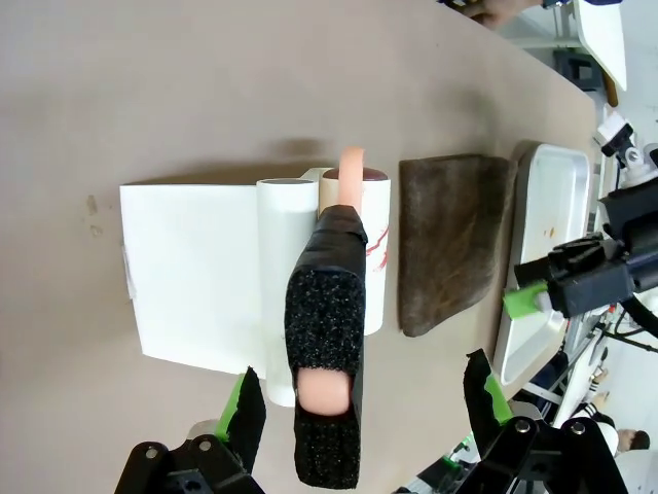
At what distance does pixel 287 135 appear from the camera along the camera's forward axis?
0.769ft

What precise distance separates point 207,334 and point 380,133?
19.7cm

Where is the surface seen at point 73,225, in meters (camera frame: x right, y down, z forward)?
(-0.138, -0.014, 0.169)

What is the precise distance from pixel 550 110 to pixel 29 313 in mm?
642

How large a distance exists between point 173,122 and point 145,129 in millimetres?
17

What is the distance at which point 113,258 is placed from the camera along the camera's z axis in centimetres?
18.7

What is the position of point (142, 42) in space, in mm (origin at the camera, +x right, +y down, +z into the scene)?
(-103, -115, 165)

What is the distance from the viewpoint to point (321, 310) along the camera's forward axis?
9.3 centimetres

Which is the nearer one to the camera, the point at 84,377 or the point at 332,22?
the point at 84,377

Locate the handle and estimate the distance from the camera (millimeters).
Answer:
(328, 361), 97 millimeters

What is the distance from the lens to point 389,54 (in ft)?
0.877

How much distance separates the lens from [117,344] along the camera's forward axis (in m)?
0.197

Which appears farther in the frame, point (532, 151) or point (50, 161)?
point (532, 151)

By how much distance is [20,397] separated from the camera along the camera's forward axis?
160 mm

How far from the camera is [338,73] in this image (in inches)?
9.65

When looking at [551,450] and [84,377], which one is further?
[84,377]

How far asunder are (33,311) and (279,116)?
0.630ft

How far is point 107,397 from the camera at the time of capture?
0.198 meters
